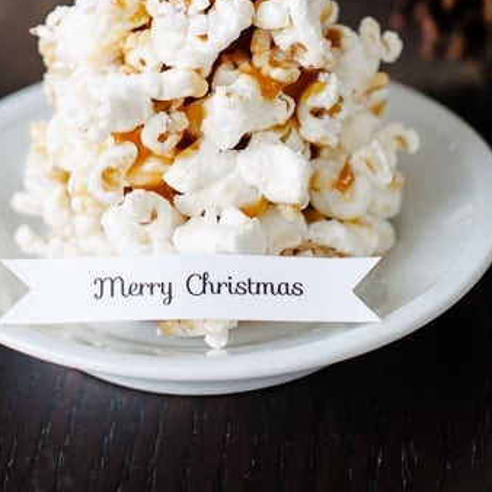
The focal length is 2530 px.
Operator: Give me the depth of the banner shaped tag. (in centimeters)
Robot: 49.6 cm
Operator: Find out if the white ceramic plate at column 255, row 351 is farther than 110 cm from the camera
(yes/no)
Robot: No
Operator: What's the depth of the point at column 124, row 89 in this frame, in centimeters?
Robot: 49.5 cm
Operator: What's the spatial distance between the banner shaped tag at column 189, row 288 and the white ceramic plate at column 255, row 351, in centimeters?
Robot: 1.8 cm
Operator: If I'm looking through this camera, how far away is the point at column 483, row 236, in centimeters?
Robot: 51.2 cm
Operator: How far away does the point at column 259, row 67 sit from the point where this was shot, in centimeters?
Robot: 50.4 cm
